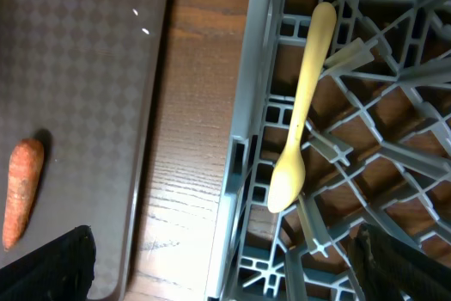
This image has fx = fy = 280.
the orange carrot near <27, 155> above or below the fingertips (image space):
Above
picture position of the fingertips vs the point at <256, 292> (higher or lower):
Higher
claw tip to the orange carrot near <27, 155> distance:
24 centimeters
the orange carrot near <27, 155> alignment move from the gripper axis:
18 centimeters left and 4 centimeters down
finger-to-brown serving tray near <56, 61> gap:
26 centimeters
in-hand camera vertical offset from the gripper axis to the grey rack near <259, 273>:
13 centimeters down
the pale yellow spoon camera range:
21 centimeters
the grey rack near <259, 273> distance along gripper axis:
11 centimeters
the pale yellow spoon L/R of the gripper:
Right
